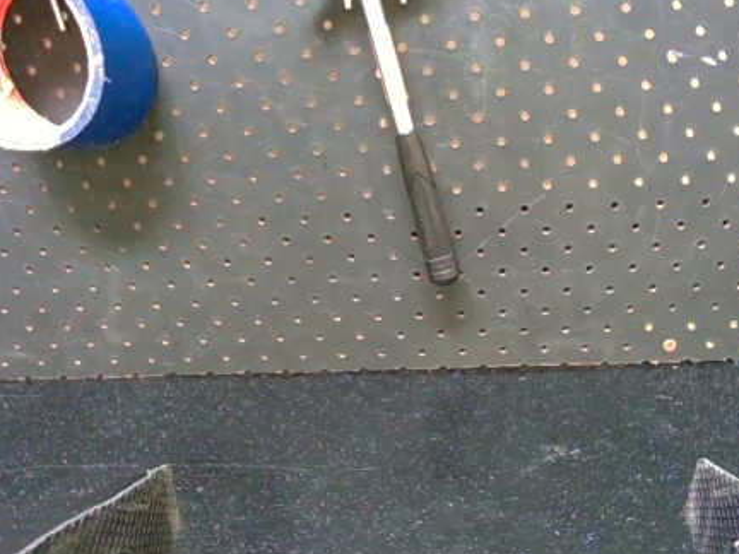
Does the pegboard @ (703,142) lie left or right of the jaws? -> right
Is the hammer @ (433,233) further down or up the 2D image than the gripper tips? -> up
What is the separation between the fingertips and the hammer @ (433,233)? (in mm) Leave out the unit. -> 228
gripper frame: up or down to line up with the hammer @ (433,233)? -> down
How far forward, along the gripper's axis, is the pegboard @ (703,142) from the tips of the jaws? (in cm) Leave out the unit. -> 23.7
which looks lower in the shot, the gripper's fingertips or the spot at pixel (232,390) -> the gripper's fingertips
